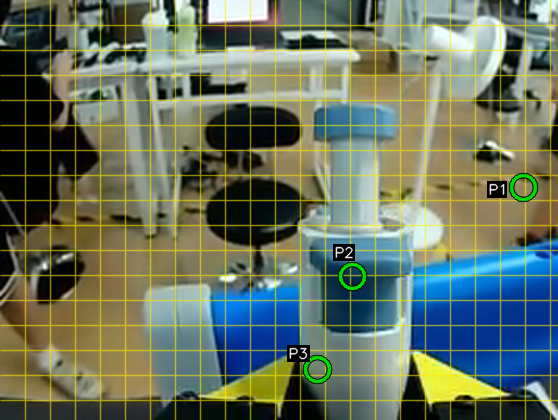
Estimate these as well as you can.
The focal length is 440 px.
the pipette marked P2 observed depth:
8 centimeters
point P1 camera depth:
220 centimeters
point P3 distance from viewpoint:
9 centimeters
